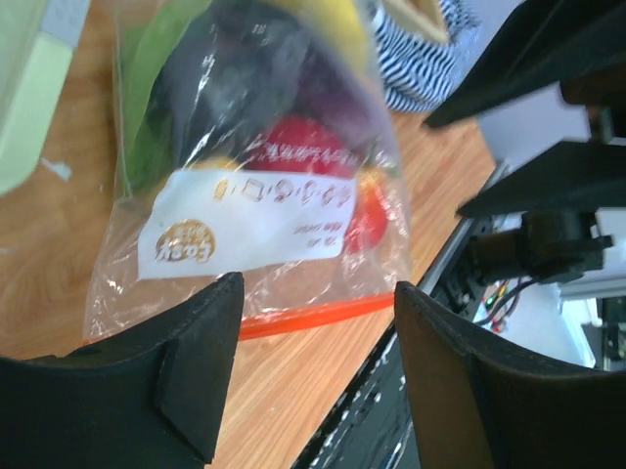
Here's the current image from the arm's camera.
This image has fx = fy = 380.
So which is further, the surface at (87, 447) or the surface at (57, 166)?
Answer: The surface at (57, 166).
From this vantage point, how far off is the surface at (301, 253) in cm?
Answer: 22.8 centimeters.
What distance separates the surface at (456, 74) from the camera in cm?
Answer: 52.9 centimeters.
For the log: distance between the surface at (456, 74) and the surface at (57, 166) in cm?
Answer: 50.5 centimeters.
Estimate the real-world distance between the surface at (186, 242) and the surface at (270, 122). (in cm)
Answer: 7.9 centimeters.
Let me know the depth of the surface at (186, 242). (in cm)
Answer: 16.9 centimeters.
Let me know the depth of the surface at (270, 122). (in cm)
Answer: 20.2 centimeters.
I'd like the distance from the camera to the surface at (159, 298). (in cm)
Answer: 16.2 centimeters.
